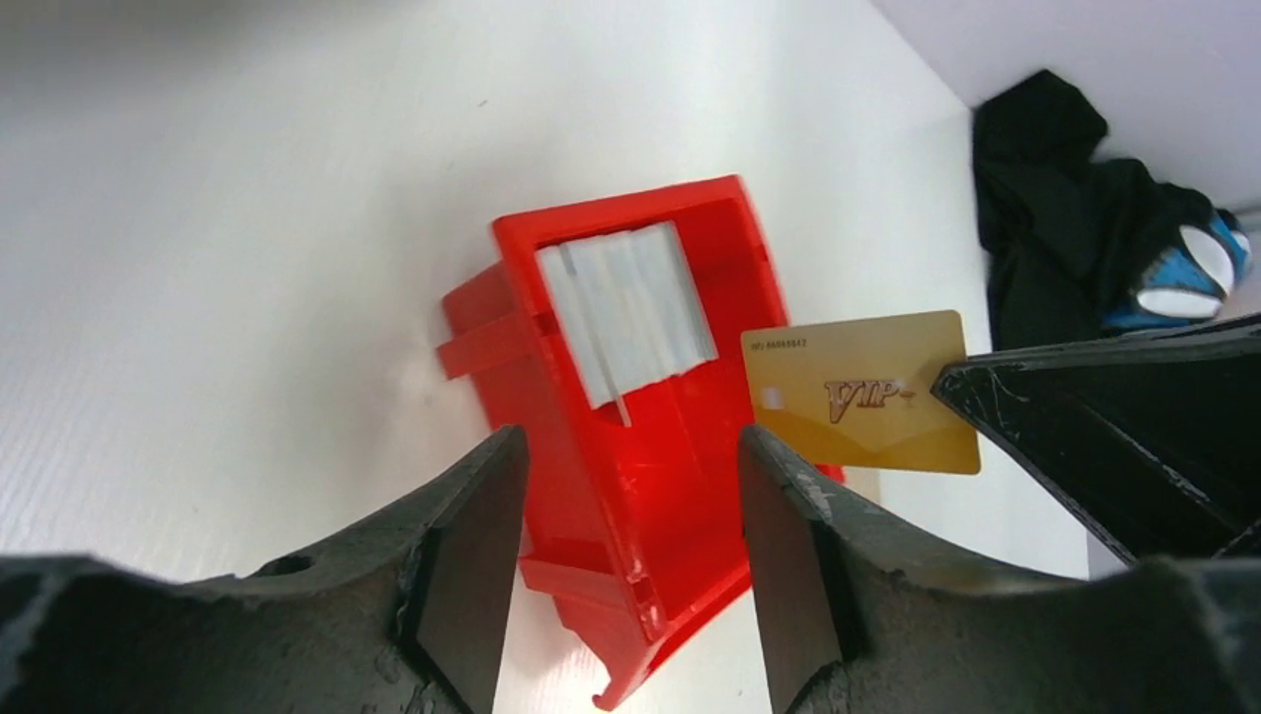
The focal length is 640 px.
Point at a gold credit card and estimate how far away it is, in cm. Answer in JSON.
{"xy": [842, 375], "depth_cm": 23.3}
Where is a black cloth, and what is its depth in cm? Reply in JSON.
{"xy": [1078, 216], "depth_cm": 62.0}
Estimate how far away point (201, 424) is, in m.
0.203
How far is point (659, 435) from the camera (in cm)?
31.4
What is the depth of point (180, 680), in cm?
4.1
